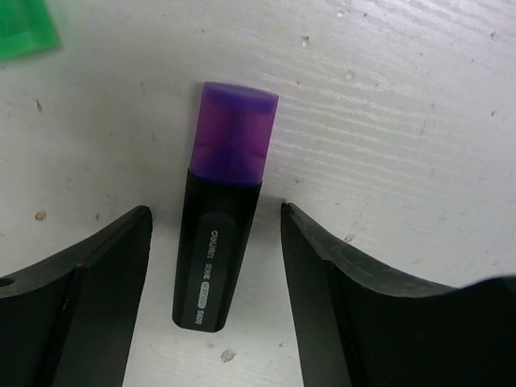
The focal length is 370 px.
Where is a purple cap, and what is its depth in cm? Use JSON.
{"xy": [236, 120], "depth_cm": 12.0}
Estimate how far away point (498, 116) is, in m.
0.14
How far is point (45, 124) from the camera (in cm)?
13.9
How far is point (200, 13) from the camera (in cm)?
12.5
